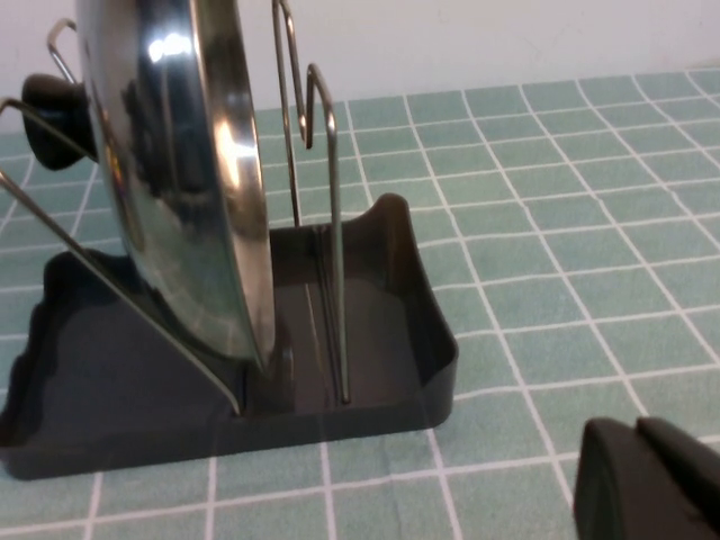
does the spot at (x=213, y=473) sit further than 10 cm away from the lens Yes.
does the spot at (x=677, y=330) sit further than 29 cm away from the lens Yes.
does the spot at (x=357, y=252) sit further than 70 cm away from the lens No.
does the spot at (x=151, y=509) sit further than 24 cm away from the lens Yes.
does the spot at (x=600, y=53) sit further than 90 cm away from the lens No.
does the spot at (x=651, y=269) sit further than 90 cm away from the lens No.
